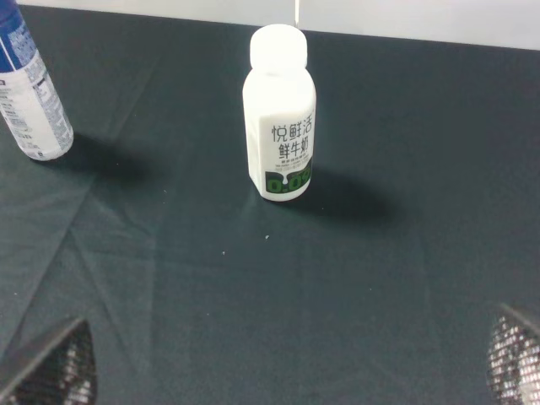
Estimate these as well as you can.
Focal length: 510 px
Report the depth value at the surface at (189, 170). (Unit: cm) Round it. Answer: It's 50 cm away.
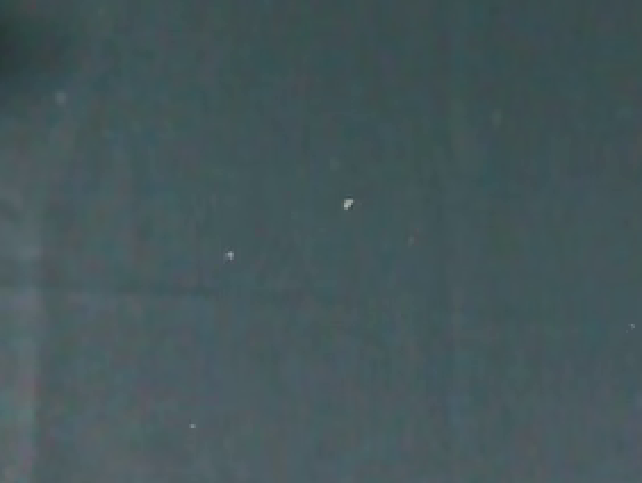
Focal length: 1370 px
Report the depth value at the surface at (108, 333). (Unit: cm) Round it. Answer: It's 42 cm away.
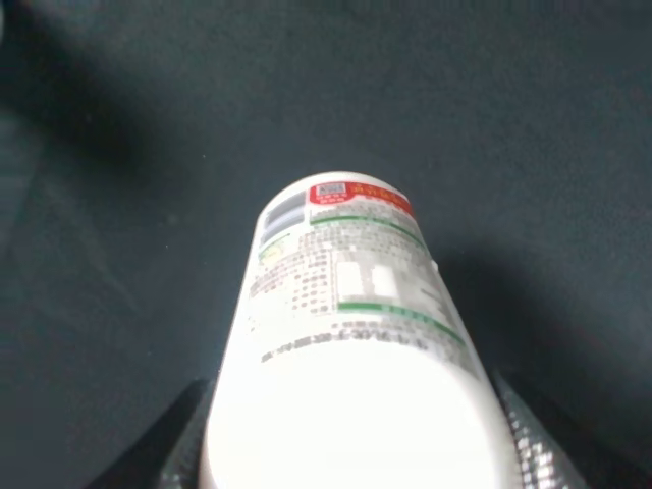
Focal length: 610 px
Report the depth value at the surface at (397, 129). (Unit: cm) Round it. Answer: It's 29 cm away.
